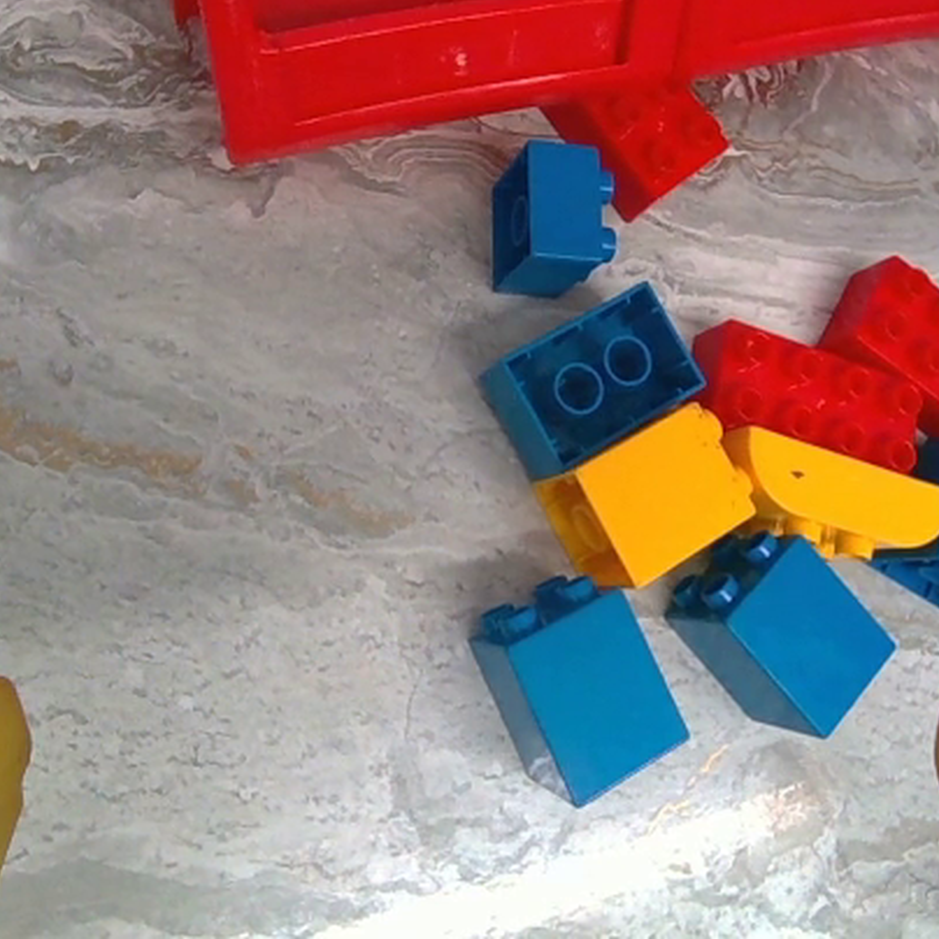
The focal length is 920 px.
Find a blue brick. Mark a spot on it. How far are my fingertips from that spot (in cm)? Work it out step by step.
Where the fingertips would meet: pixel (477, 725), depth: about 9.3 cm
Blue brick: pixel (577, 689), depth: about 20.4 cm
Ahead = object depth - fingertip depth = 20.4 - 9.3 = 11.1 cm
Right of the fingertips: about 2.4 cm
Down from the fingertips: about 3.4 cm
Straight-line distance = sqrt(ahead^2 + right^2 + down^2) = sqrt(11.1^2 + 2.4^2 + 3.4^2) = 11.9 cm
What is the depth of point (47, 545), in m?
0.210
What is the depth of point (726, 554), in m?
0.240
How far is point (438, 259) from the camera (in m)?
0.250
